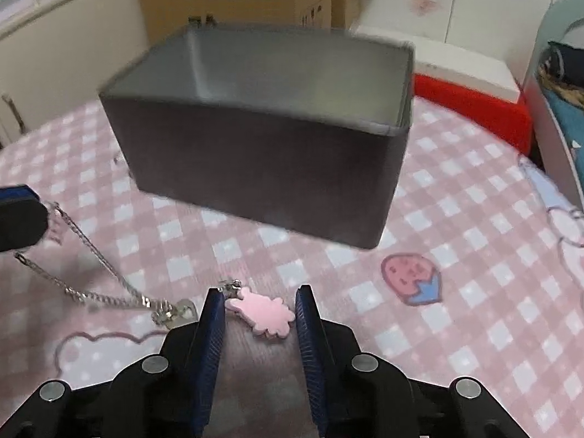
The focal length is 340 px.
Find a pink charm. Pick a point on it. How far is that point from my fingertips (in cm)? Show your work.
Where the fingertips would meet: pixel (259, 313), depth ≈ 12.9 cm
Pink charm: pixel (266, 314), depth ≈ 13.4 cm
Forward = object depth - fingertip depth = 13.4 - 12.9 = 0.5 cm
Right of the fingertips ≈ 0.3 cm
Down from the fingertips ≈ 0.2 cm
Straight-line distance = √(forward² + right² + down²) = √(0.5² + 0.3² + 0.2²) = 0.6 cm
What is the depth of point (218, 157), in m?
0.149
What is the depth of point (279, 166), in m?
0.140
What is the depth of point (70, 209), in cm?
19.7
